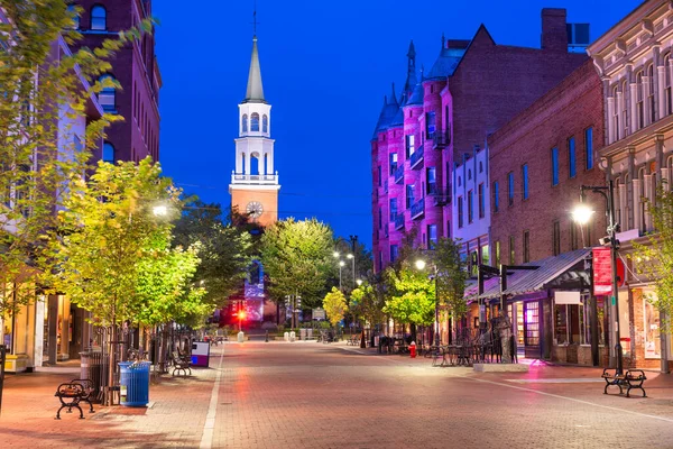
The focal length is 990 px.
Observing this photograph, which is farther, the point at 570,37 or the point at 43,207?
the point at 570,37

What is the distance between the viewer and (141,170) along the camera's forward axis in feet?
76.5

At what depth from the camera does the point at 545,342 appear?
1759 inches

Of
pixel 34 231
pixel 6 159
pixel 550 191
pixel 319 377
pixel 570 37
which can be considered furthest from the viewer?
pixel 570 37

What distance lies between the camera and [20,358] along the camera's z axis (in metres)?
35.4

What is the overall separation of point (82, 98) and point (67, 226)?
37.5 feet

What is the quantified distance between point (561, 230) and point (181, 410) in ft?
87.0

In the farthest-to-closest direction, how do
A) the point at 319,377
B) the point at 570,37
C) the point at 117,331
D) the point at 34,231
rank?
the point at 570,37
the point at 319,377
the point at 117,331
the point at 34,231

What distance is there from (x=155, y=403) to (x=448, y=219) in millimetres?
44410

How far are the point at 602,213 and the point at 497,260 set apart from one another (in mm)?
15833

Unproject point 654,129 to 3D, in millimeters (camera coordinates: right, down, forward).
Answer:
(10745, -3203, 33594)

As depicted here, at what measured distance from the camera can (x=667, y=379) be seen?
3000 cm

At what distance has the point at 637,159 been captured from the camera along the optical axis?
35.6m

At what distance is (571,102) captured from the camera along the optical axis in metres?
42.4

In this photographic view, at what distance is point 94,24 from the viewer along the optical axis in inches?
2454

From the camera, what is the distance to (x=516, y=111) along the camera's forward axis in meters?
63.1

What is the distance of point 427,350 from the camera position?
52.6 meters

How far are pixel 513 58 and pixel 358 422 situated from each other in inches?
1899

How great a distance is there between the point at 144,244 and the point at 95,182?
2.27 m

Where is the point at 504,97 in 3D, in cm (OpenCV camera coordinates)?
(1066, -809, 6319)

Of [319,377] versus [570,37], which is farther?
[570,37]

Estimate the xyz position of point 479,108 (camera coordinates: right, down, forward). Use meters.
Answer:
(8.99, -7.29, 62.47)

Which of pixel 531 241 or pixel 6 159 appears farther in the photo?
pixel 531 241
